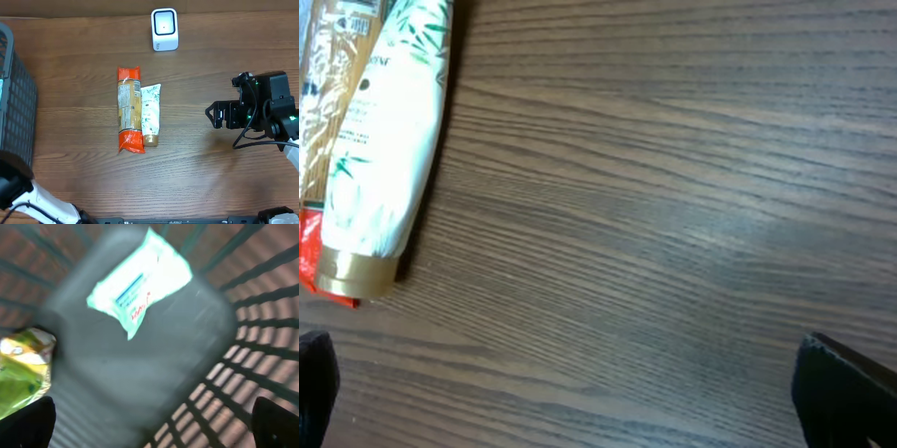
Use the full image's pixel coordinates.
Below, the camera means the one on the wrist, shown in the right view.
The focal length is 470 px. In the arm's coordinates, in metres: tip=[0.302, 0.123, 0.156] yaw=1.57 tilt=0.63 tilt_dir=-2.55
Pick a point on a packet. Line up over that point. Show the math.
Packet: at (319, 85)
Where the gripper would land: (681, 275)
Error right in the image: about -0.228 m
Error up in the image: about 0.118 m
Image right, in the arm's axes = (cos(yaw), sin(yaw)) = (cos(1.57), sin(1.57)) = (0.001, 1.000)
Image up, in the arm's axes = (-sin(yaw), cos(yaw)) = (-1.000, 0.001)
Move = error right * image right + error up * image up = -0.228 * (0.001, 1.000) + 0.118 * (-1.000, 0.001) = (-0.118, -0.228) m
New position = tip + move = (0.302, 0.123) + (-0.118, -0.228) = (0.184, -0.105) m
Distance to move = sqrt((-0.118)^2 + (-0.228)^2) = 0.257 m
Lined up already (within 0.02 m)? 0.257 >= 0.02, so no
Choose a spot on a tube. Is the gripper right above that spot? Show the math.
Tube: at (385, 128)
Where the gripper would land: (681, 275)
Error right in the image: about -0.173 m
Error up in the image: about 0.085 m
Image right, in the arm's axes = (cos(yaw), sin(yaw)) = (cos(1.57), sin(1.57)) = (0.001, 1.000)
Image up, in the arm's axes = (-sin(yaw), cos(yaw)) = (-1.000, 0.001)
Move = error right * image right + error up * image up = -0.173 * (0.001, 1.000) + 0.085 * (-1.000, 0.001) = (-0.085, -0.173) m
New position = tip + move = (0.302, 0.123) + (-0.085, -0.173) = (0.217, -0.050) m
Distance to move = sqrt((-0.085)^2 + (-0.173)^2) = 0.193 m
Lined up (within 0.02 m)? 0.193 >= 0.02, so no
